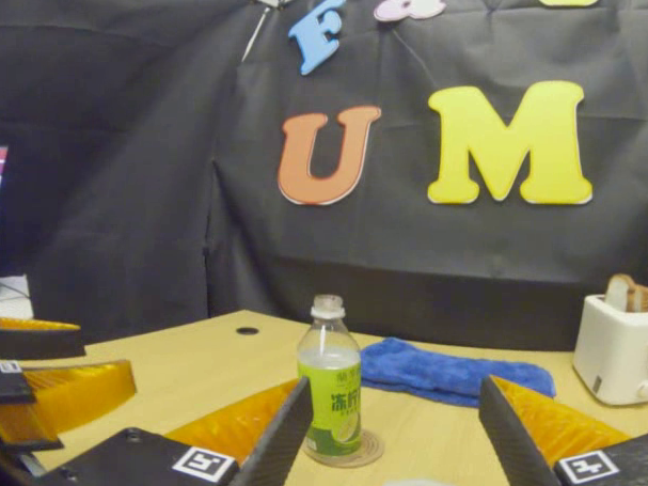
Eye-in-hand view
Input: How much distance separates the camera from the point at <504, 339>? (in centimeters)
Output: 60.2
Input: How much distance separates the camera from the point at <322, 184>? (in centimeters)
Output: 88.5
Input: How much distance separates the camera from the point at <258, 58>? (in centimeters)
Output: 114.3
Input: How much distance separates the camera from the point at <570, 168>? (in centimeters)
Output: 52.8
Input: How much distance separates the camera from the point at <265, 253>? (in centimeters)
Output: 96.9
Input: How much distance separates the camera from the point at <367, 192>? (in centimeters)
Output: 80.2
